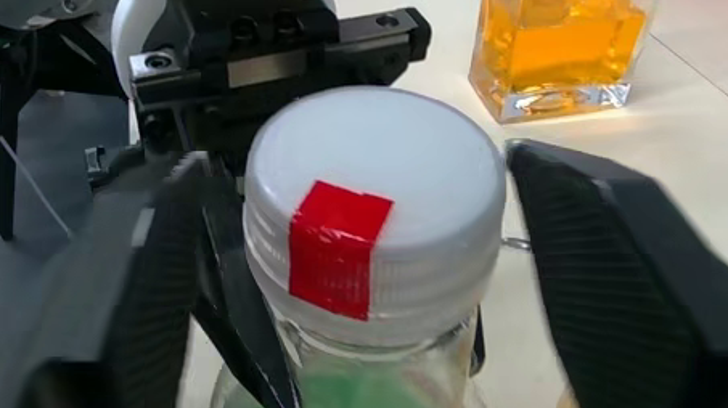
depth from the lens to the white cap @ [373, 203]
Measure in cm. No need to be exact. approx. 8 cm
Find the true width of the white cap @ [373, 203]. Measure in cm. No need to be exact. approx. 3 cm
